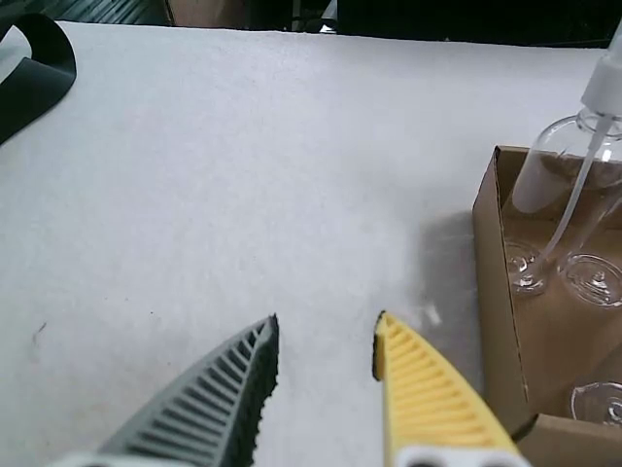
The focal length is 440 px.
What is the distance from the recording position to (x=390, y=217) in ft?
0.92

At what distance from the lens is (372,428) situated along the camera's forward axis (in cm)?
19.9

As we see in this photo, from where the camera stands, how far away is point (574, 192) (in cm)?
19.0

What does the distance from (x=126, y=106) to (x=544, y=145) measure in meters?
0.32

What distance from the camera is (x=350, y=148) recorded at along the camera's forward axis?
324 millimetres

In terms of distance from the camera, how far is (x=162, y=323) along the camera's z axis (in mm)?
234

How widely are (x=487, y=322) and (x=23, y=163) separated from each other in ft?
1.08

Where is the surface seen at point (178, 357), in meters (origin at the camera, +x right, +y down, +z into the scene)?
(-0.067, 0.062, 0.222)

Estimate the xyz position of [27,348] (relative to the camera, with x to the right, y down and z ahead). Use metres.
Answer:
(-0.146, 0.059, 0.227)

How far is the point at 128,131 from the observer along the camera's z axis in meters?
0.34

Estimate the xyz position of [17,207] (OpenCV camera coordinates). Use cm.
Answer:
(-19.5, -1.8, 29.2)

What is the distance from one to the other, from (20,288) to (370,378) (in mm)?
202

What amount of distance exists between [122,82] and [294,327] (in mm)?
289

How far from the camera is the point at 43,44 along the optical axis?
16.69 inches

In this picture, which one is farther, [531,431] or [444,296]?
[444,296]

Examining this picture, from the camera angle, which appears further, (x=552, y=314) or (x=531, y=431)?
(x=552, y=314)

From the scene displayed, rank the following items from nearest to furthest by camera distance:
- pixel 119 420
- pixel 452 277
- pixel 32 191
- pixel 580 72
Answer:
pixel 119 420, pixel 452 277, pixel 32 191, pixel 580 72

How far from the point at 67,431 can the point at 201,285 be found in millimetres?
92

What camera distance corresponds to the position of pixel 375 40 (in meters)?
0.43

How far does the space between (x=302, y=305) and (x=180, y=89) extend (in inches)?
9.54

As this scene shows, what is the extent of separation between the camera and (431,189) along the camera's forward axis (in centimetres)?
29.5

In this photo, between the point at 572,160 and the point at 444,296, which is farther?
the point at 444,296

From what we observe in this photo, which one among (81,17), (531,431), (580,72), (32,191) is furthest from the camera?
(81,17)
